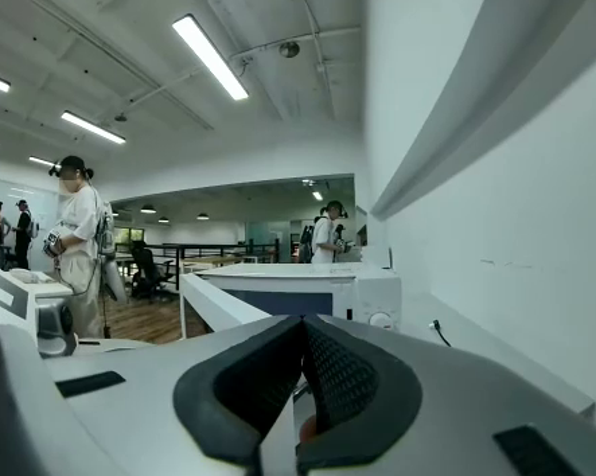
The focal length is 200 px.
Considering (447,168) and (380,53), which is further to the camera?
(380,53)

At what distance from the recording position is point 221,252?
4.744 metres

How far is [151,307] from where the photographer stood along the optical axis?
2748mm

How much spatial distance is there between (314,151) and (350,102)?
0.911 m

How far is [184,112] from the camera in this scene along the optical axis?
280.4cm

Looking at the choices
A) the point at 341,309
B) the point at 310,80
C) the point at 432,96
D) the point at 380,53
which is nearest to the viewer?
the point at 341,309

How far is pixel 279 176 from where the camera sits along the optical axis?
3.135 metres

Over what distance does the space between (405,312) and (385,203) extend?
1441 millimetres

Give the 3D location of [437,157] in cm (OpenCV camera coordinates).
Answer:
(68.3, -37.8, 81.9)

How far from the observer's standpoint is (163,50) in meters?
1.622

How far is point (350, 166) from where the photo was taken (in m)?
2.848

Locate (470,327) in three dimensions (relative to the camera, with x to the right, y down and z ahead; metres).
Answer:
(0.603, 0.336, 0.568)

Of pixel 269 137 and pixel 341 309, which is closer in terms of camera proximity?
pixel 341 309

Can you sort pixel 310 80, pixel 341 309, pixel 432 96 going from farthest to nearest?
1. pixel 310 80
2. pixel 432 96
3. pixel 341 309

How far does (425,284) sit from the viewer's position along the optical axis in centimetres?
112.8

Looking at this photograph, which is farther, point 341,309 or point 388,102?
point 388,102

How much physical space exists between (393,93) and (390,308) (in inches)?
43.70

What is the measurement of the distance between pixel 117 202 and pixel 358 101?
613.8 centimetres

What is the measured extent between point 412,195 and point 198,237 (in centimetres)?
497.6

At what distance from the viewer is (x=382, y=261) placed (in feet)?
6.839

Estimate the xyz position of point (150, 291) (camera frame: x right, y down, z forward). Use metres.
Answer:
(-2.554, 0.968, 3.103)

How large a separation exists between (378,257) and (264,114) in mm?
2899

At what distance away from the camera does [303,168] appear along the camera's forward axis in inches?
119.33
